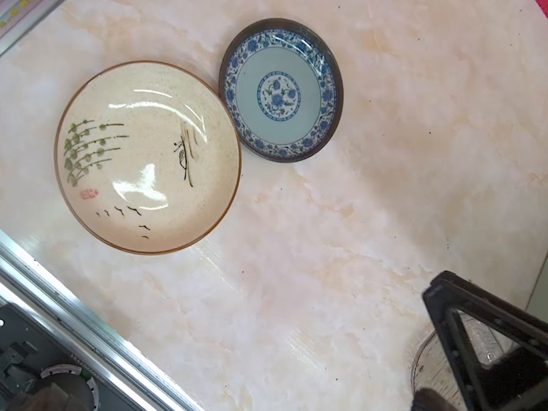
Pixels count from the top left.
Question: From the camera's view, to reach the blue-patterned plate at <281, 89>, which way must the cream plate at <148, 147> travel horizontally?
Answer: right

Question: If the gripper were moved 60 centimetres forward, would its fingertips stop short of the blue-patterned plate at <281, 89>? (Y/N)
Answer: N

